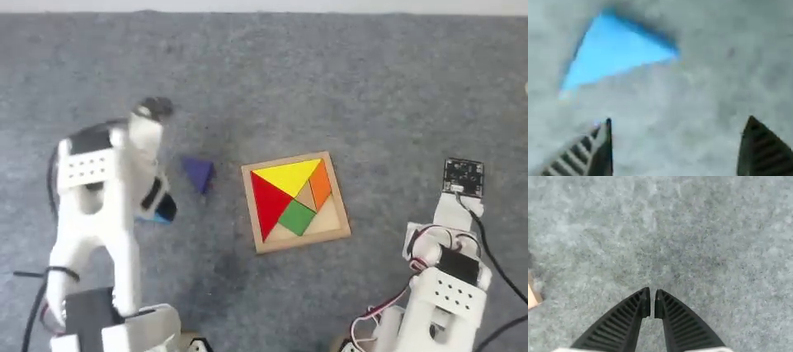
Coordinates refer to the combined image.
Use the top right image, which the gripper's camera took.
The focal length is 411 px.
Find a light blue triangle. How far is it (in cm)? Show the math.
Pixel: (613, 47)
Opposite edges: (601, 10), (620, 72)
Span in the image = sqrt((620 - 601)^2 + (72 - 10)^2) = 65 px
Physical span: about 2.6 cm
Depth = focal length * physical span / span in the image = 411 * 2.6 / 65 = 16.4 cm
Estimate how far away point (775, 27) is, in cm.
16.6
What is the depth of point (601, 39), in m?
0.16
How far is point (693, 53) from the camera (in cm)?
16.8
